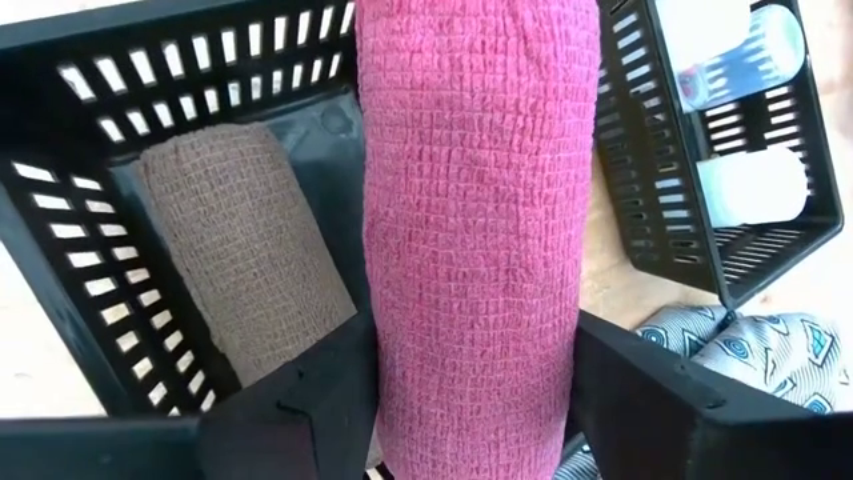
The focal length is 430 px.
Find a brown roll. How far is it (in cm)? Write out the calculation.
Pixel: (228, 254)
Endpoints: (181, 275), (311, 211)
Size in the image = sqrt((311 - 181)^2 + (275 - 211)^2) = 145 px
Actual size: about 3.8 cm
Depth = focal length * actual size / size in the image = 430 * 3.8 / 145 = 11.3 cm
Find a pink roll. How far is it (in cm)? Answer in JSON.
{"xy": [473, 200], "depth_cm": 7.2}
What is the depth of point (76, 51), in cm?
8.6
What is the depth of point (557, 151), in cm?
7.2
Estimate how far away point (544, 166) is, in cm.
7.2
